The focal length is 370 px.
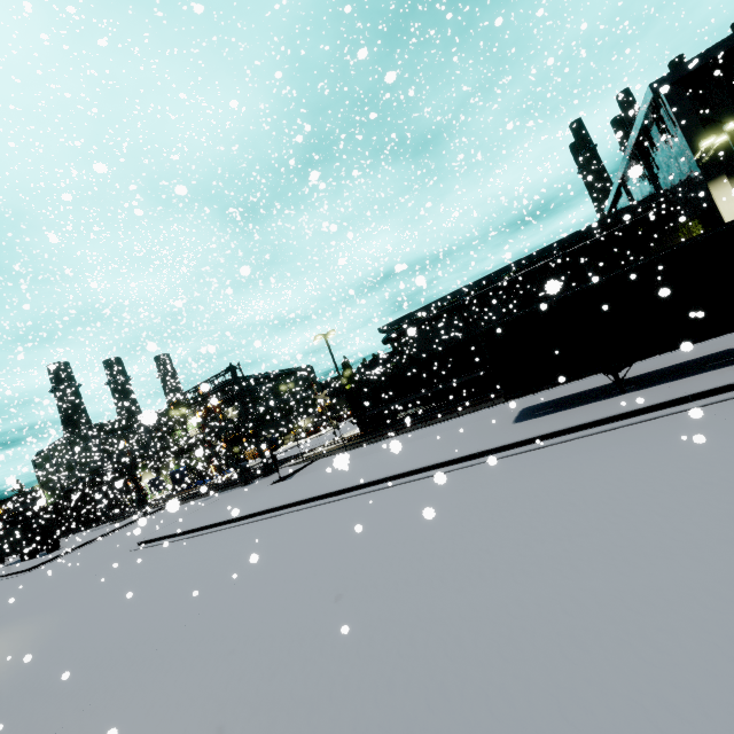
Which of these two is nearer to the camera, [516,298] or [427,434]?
[427,434]

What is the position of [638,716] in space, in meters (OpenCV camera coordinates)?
(2.10, 2.70, 2.84)

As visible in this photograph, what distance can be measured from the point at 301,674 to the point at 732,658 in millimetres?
4554

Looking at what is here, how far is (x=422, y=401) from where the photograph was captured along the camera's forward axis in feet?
90.4

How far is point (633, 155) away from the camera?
3428 centimetres

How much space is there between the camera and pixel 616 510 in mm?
5781

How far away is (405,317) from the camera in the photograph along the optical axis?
45500 millimetres

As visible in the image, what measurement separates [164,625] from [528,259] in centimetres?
4071

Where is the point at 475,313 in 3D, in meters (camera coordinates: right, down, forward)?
(12.46, -6.13, 42.19)

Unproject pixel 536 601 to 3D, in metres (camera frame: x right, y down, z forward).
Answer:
(2.06, 2.86, 4.47)

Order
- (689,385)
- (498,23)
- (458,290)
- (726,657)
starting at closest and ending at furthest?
(726,657), (498,23), (689,385), (458,290)

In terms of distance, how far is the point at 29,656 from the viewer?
9.10 m

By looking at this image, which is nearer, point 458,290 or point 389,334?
point 458,290

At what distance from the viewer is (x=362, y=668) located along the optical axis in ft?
14.8

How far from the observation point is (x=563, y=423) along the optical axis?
428 inches

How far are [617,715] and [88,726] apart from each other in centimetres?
712

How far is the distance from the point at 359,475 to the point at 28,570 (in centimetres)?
3070

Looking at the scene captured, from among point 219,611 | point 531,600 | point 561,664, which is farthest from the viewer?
point 219,611

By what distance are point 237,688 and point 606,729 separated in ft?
14.8

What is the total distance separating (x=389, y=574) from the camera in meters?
6.54

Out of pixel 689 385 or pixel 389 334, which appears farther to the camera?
pixel 389 334

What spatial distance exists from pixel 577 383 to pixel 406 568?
49.0ft

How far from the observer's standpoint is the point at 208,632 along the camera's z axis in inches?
274
